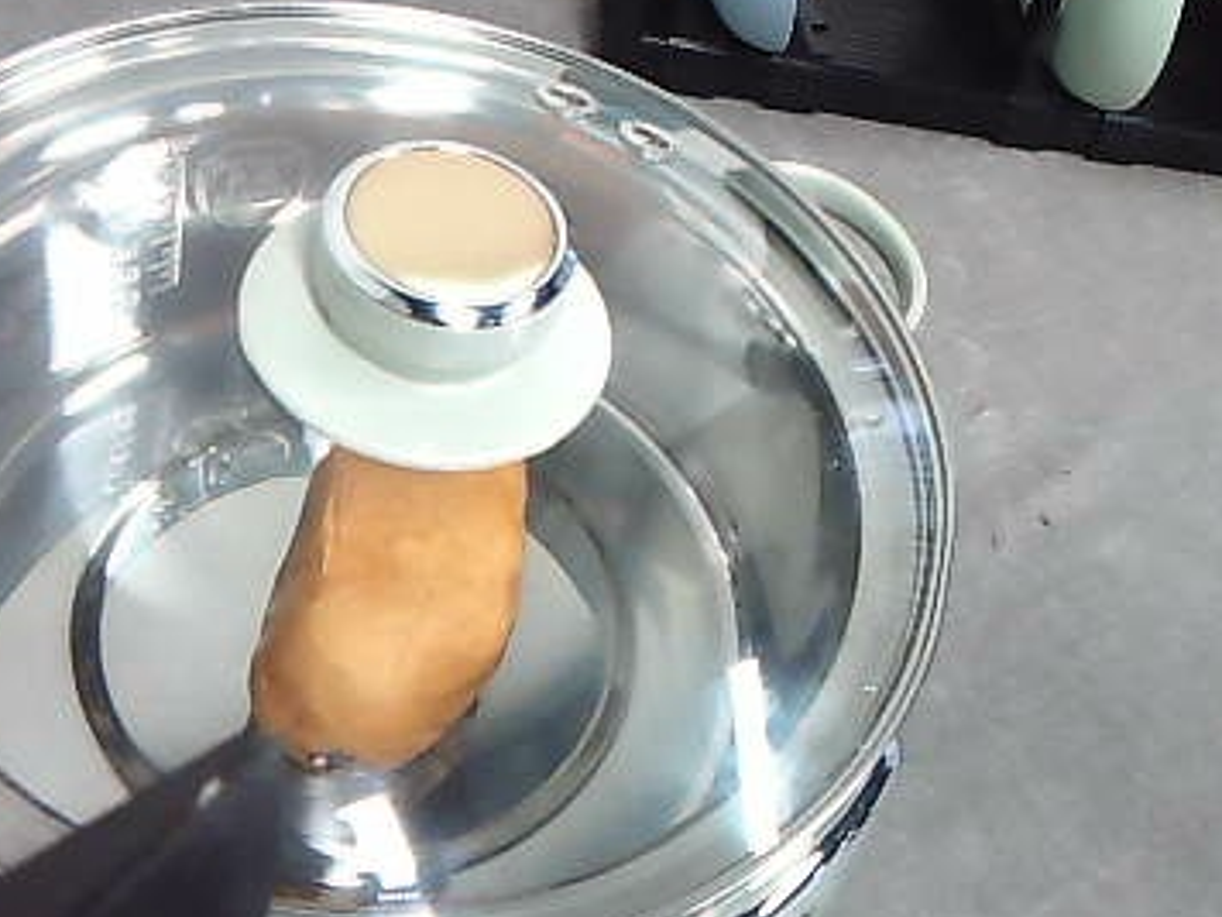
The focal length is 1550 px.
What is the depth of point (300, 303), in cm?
29.4
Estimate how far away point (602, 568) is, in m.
0.45
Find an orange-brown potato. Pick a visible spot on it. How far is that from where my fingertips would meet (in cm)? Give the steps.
Where the fingertips would meet: pixel (807, 764), depth ≈ 12.3 cm
Orange-brown potato: pixel (399, 585), depth ≈ 34.0 cm
Ahead = object depth − fingertip depth = 34.0 − 12.3 = 21.7 cm
Right of the fingertips ≈ -8.7 cm
Down from the fingertips ≈ 1.3 cm
Total distance = √(ahead² + right² + down²) = √(21.7² + (-8.7)² + 1.3²) = 23.4 cm
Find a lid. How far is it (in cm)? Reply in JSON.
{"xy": [18, 472], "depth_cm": 37.5}
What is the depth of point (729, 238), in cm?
40.9
